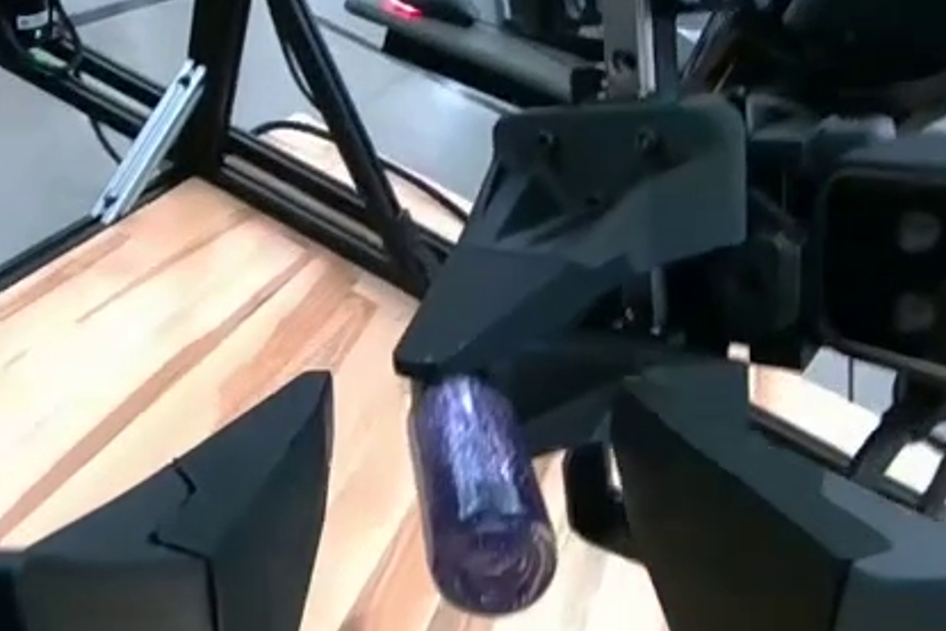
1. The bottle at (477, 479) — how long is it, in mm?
37 millimetres
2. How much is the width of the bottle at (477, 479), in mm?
16 millimetres
